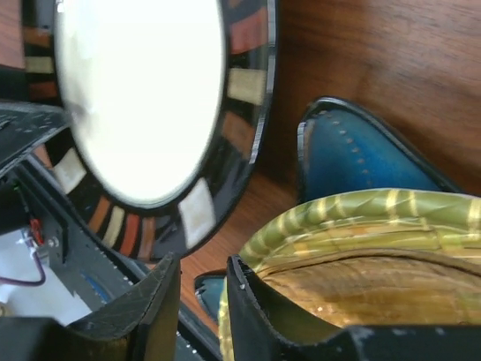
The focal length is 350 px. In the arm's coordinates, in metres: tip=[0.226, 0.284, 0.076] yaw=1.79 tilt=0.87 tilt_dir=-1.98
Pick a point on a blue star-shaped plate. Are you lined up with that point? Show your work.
Blue star-shaped plate: pixel (357, 159)
Where the gripper would land, going straight down: (285, 215)
Offset right in the picture ~ 0.047 m
Offset up in the picture ~ 0.046 m
Picture right, in the arm's axes = (cos(yaw), sin(yaw)) = (cos(1.79), sin(1.79)) = (-0.217, 0.976)
Picture up, in the arm's axes = (-sin(yaw), cos(yaw)) = (-0.976, -0.217)
Move = offset right * picture right + offset up * picture up = 0.047 * (-0.217, 0.976) + 0.046 * (-0.976, -0.217) = (-0.055, 0.036) m
Goal = tip + move = (0.226, 0.284) + (-0.055, 0.036) = (0.171, 0.320) m
Distance to move = sqrt((-0.055)**2 + 0.036**2) = 0.066 m
Lined up (within 0.02 m)? 0.066 >= 0.02, so no
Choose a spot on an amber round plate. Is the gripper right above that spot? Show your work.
Amber round plate: pixel (374, 264)
Where the gripper would land, going straight down: (285, 215)
Offset right in the picture ~ 0.063 m
Offset up in the picture ~ 0.015 m (measured in the arm's xy plane; from this camera angle, the point appears below the landing spot)
Picture right, in the arm's axes = (cos(yaw), sin(yaw)) = (cos(1.79), sin(1.79)) = (-0.217, 0.976)
Picture up, in the arm's axes = (-sin(yaw), cos(yaw)) = (-0.976, -0.217)
Move = offset right * picture right + offset up * picture up = 0.063 * (-0.217, 0.976) + 0.015 * (-0.976, -0.217) = (-0.028, 0.058) m
Goal = tip + move = (0.226, 0.284) + (-0.028, 0.058) = (0.198, 0.342) m
Distance to move = sqrt((-0.028)**2 + 0.058**2) = 0.064 m
Lined up (within 0.02 m)? 0.064 >= 0.02, so no
